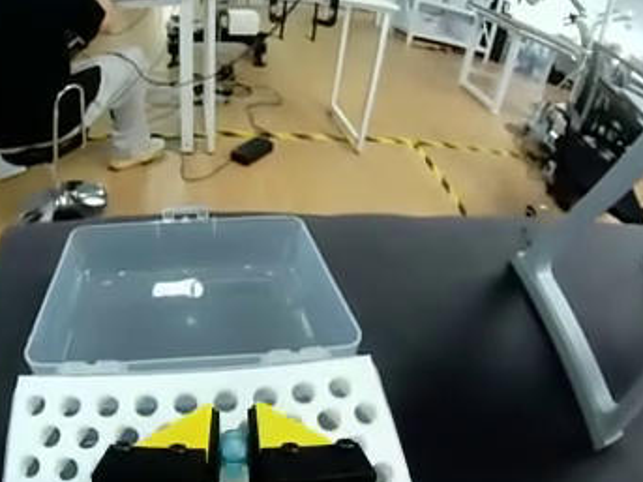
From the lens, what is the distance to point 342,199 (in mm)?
1621

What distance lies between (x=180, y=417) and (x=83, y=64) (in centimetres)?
122.9

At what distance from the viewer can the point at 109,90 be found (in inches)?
42.52

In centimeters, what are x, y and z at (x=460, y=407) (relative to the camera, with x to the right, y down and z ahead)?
(8.4, 9.3, 20.7)

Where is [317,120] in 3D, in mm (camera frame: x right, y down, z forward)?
(-3, -646, 2094)

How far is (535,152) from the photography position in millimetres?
2496

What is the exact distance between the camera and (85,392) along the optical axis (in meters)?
0.11

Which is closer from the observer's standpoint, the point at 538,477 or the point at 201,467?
the point at 201,467

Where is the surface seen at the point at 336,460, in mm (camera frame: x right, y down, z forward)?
(6, 54, 88)

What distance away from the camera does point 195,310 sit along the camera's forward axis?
204mm

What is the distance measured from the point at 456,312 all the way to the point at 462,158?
2070 mm

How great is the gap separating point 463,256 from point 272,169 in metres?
1.46

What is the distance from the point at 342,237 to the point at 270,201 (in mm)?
1267

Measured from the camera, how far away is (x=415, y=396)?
20.7cm

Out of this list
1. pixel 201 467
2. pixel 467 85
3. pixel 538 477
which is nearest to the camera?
pixel 201 467

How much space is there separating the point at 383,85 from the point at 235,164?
1.55 m

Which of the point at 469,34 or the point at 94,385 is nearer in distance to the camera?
the point at 94,385

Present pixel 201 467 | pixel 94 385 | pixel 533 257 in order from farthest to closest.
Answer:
pixel 533 257
pixel 94 385
pixel 201 467

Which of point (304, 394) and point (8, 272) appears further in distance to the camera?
point (8, 272)

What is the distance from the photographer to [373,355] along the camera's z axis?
8.68 inches

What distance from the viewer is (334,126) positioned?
2083 mm

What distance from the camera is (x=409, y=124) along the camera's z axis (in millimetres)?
2296

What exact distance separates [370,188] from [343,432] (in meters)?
1.64
